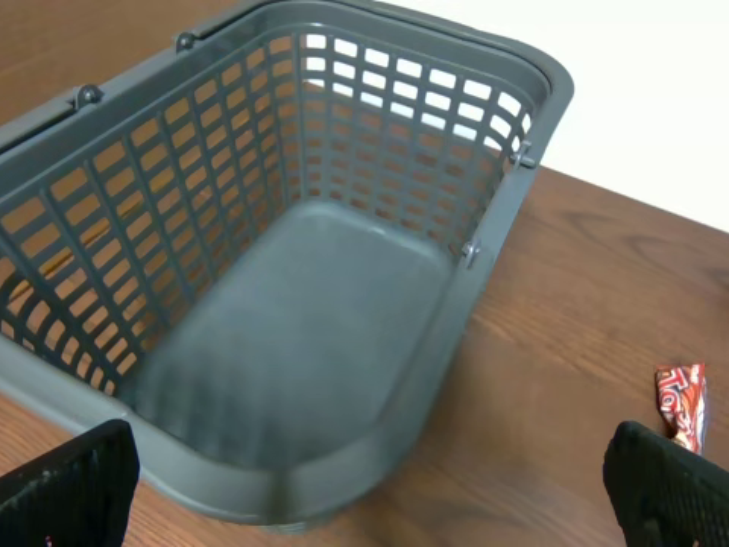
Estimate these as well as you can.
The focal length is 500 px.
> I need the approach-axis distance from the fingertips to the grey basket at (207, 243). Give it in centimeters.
approximately 39.7 cm
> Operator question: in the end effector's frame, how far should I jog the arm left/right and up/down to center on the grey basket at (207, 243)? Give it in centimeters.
left by 16.6 cm; down by 12.3 cm
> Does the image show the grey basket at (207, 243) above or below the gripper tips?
above
